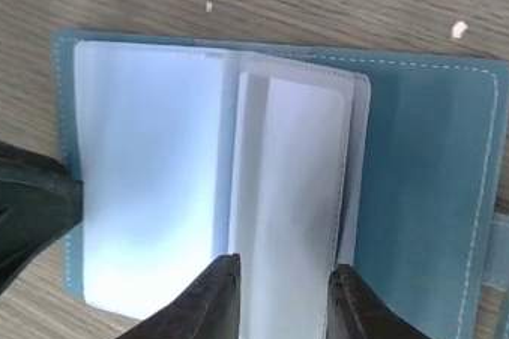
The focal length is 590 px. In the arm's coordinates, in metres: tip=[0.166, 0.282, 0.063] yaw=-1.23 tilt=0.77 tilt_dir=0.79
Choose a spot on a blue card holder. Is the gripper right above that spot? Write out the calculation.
Blue card holder: pixel (434, 242)
Going straight down, the gripper lands at: (307, 255)
Gap right in the picture ≈ 0.031 m
Gap up in the picture ≈ 0.002 m
Picture right, in the arm's axes = (cos(yaw), sin(yaw)) = (cos(-1.23), sin(-1.23)) = (0.334, -0.942)
Picture up, in the arm's axes = (-sin(yaw), cos(yaw)) = (0.942, 0.334)
Move = gap right × picture right + gap up × picture up = 0.031 × (0.334, -0.942) + 0.002 × (0.942, 0.334) = (0.012, -0.029) m
Target = tip + move = (0.166, 0.282) + (0.012, -0.029) = (0.178, 0.253) m
Length of the move = √(0.012² + (-0.029)²) = 0.031 m
Lined up (within 0.02 m)? 0.031 ≥ 0.02, so no
